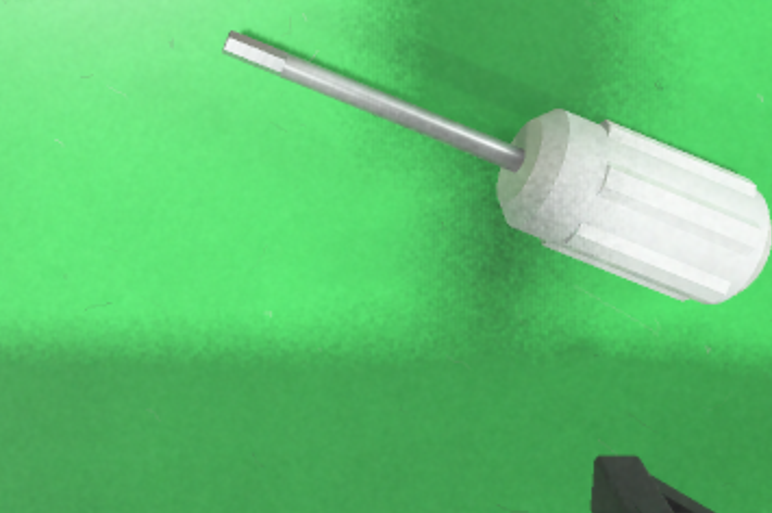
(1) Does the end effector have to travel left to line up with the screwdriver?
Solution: no
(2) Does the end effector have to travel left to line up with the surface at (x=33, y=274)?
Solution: yes
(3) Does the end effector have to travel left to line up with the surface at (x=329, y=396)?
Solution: no
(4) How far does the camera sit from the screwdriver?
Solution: Somewhere near 16.2cm.
